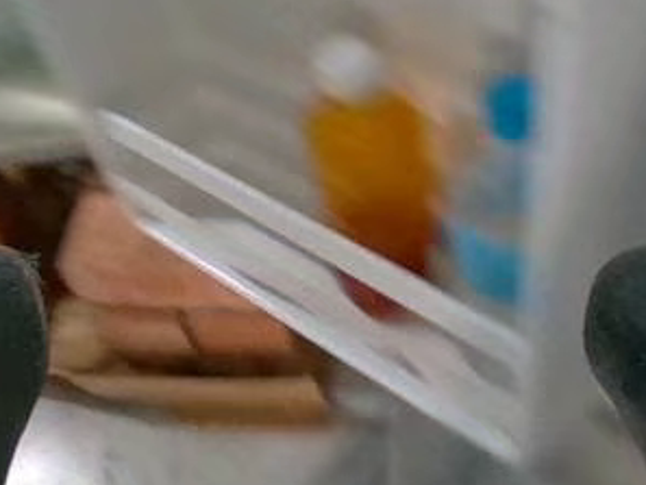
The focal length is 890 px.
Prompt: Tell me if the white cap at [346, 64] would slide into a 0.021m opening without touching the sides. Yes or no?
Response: no

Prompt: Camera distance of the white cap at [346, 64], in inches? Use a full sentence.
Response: The white cap at [346, 64] appears at a camera distance of 17.4in.

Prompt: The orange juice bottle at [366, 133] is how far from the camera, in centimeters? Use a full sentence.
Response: The orange juice bottle at [366, 133] sits 45.9cm from the camera.

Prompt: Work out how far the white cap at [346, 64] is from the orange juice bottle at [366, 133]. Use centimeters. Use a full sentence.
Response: The estimated distance from the orange juice bottle at [366, 133] to the white cap at [346, 64] is 3.9cm.

